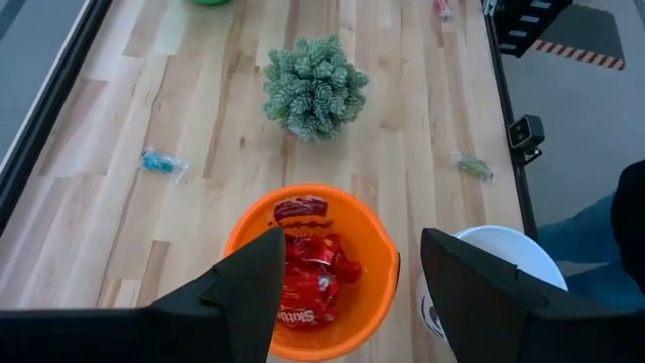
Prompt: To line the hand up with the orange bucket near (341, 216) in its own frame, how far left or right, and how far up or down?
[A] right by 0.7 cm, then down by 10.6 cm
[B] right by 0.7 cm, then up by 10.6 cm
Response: A

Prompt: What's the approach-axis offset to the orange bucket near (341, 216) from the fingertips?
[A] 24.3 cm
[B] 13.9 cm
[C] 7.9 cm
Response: A

